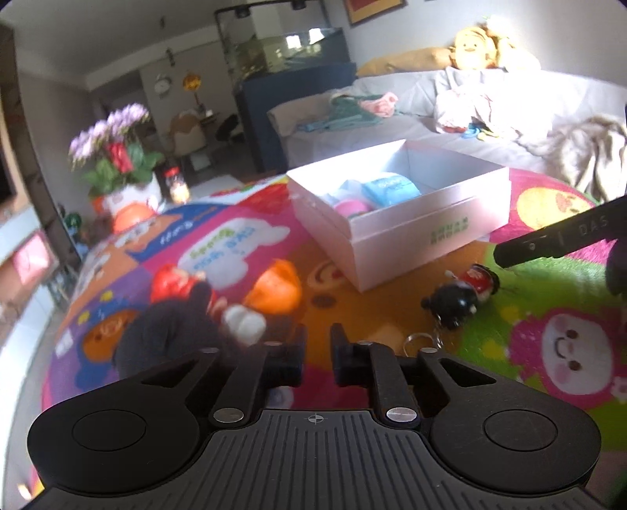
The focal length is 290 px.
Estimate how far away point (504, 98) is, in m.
0.827
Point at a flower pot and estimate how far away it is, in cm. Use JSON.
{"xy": [149, 193], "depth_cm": 102.4}
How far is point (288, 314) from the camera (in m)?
0.247
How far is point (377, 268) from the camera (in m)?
0.242
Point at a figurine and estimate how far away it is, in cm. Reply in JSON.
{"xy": [453, 301], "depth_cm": 18.3}
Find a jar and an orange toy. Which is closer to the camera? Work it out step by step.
Jar: at (179, 192), depth ≈ 114.6 cm
Orange toy: at (277, 291), depth ≈ 24.3 cm
Compare the depths: 24.3 < 114.6
Answer: orange toy
